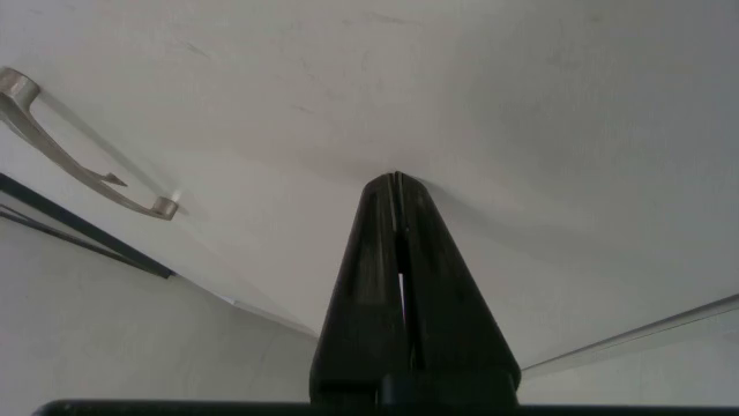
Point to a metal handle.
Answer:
(66,160)

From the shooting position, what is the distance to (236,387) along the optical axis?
819 millimetres
